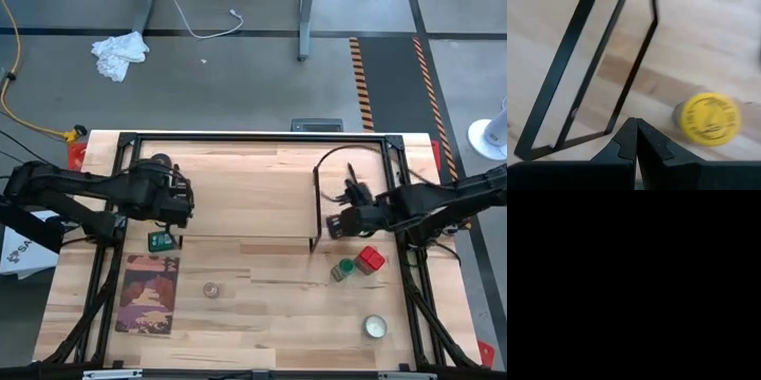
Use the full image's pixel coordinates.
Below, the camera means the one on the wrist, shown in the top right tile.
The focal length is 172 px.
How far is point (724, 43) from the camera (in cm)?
25.4
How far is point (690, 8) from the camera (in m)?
0.27
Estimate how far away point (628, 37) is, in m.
0.29
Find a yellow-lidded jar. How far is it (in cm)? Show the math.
Location: (707, 119)
Opposite edges: (684, 134), (737, 104)
Size in the image = sqrt((737 - 684)^2 + (134 - 104)^2) = 61 px
Real size: about 5.3 cm
Distance from the camera = focal length * real size / size in the image = 172 * 5.3 / 61 = 14.9 cm
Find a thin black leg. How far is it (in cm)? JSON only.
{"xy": [629, 79], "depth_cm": 28.4}
